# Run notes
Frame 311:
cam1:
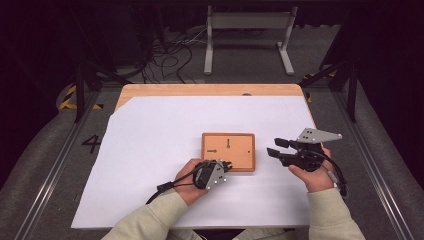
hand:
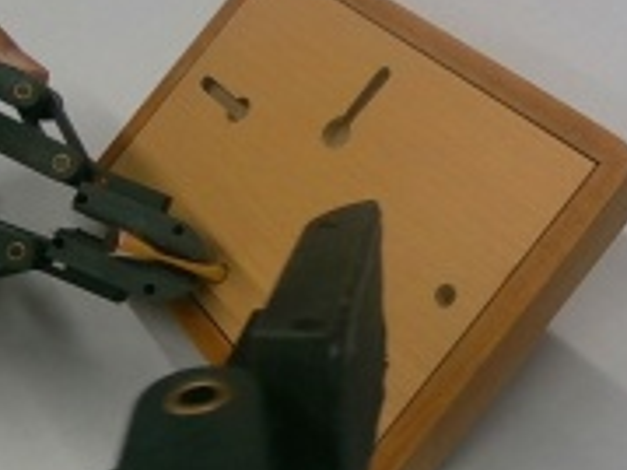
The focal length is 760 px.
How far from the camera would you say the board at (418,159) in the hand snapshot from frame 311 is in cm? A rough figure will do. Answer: 21cm
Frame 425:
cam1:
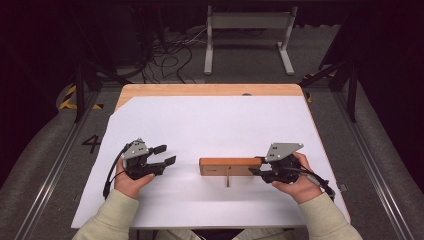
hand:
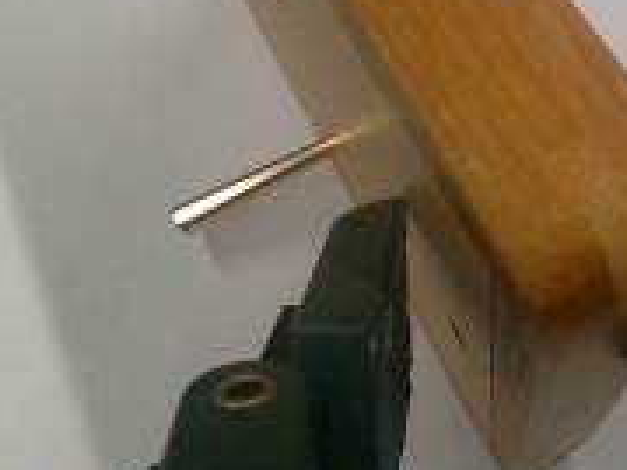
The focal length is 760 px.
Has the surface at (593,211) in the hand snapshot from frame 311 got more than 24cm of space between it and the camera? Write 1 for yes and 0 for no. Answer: 0
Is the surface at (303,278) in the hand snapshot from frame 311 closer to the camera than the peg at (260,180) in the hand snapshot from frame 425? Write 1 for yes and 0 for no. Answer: 1
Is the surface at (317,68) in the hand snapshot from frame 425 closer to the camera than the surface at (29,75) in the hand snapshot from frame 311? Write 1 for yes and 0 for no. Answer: 1
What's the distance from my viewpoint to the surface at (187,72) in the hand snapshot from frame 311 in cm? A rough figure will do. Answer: 28cm
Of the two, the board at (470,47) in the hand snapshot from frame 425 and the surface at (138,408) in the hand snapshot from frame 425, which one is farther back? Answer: The surface at (138,408) in the hand snapshot from frame 425
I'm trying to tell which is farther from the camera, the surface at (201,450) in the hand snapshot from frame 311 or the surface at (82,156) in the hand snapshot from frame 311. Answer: The surface at (82,156) in the hand snapshot from frame 311
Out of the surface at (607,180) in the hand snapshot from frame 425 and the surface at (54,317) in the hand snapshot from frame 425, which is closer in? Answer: The surface at (607,180) in the hand snapshot from frame 425
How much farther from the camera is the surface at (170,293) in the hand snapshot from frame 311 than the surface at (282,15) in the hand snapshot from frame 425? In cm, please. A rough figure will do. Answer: 7cm
